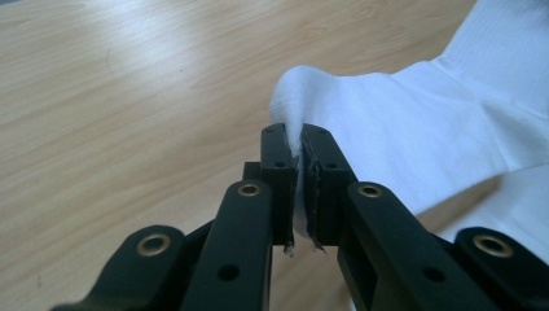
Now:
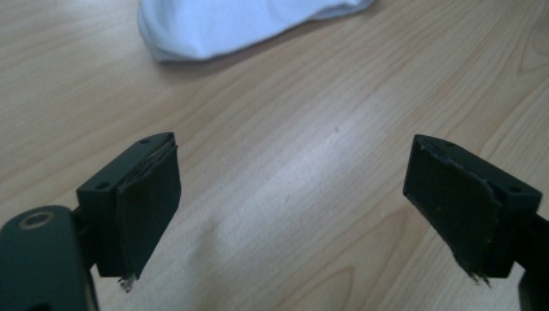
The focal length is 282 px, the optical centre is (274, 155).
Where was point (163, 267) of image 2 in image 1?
out of view
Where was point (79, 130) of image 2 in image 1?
out of view
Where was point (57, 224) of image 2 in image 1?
on the gripper
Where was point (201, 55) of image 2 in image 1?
hidden
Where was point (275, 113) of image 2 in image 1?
out of view
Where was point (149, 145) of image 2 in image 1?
on the gripper
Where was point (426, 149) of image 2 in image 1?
on the gripper
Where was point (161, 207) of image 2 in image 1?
on the gripper
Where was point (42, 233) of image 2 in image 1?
on the gripper
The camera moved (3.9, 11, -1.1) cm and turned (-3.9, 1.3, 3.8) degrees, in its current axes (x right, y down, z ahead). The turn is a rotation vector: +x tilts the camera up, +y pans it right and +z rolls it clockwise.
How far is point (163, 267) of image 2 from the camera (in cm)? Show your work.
Match in image 1: out of view, so can't triangulate
Depth ≈ 12.3 cm
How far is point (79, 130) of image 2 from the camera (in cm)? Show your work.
Match in image 1: out of view, so can't triangulate
Depth ≈ 15.4 cm
